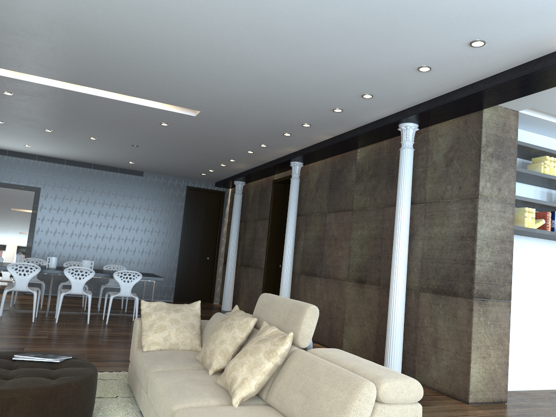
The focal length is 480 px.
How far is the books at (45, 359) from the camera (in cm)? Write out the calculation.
Opposite edges: (13, 357), (67, 359)
Physical span ≈ 37.5 cm
Span in pixels = √((67 - 13)² + (359 - 357)²) = 54 px
Distance = focal length × physical span / span in pixels = 480 × 37.5 / 54 = 333.3 cm
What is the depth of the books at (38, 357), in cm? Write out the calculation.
Opposite edges: (14, 355), (71, 358)
Physical span ≈ 40.0 cm
Span in pixels = √((71 - 14)² + (358 - 355)²) = 57 px
Distance = focal length × physical span / span in pixels = 480 × 40.0 / 57 = 336.8 cm
